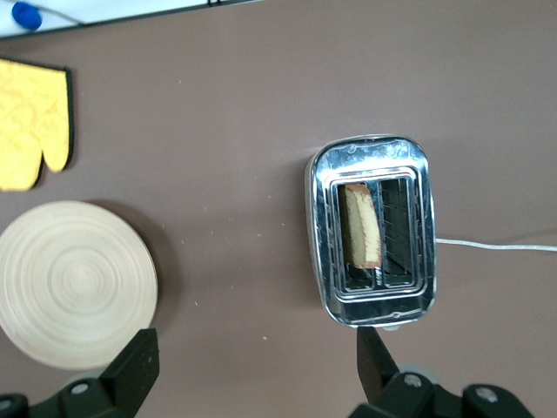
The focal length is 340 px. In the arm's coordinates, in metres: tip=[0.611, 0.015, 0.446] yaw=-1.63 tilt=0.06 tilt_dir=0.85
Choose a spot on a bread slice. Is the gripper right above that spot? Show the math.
Bread slice: pixel (359, 217)
Going straight down, the gripper lands at: (283, 223)
Error right in the picture ≈ 0.092 m
Error up in the picture ≈ 0.033 m
Picture right, in the arm's axes = (cos(yaw), sin(yaw)) = (cos(-1.63), sin(-1.63)) = (-0.059, -0.998)
Picture up, in the arm's axes = (-sin(yaw), cos(yaw)) = (0.998, -0.059)
Move = error right × picture right + error up × picture up = 0.092 × (-0.059, -0.998) + 0.033 × (0.998, -0.059) = (0.028, -0.094) m
Goal = tip + move = (0.611, 0.015) + (0.028, -0.094) = (0.639, -0.079) m
Length of the move = √(0.028² + (-0.094)²) = 0.098 m
Lined up (within 0.02 m)? 0.098 ≥ 0.02, so no
